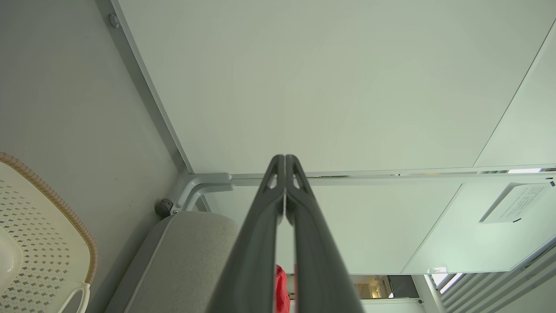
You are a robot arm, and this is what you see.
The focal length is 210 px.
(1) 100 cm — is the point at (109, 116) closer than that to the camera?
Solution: yes
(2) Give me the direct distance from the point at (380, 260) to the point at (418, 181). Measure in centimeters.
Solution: About 67.4 cm apart.
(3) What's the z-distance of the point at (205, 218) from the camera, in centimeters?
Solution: About 65.8 cm from the camera.
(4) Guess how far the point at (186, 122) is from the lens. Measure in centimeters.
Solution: The point at (186, 122) sits about 71.2 cm away.
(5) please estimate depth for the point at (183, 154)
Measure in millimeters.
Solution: The depth is 806 mm.
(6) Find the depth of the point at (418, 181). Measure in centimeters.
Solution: I'd say 82.6 cm.
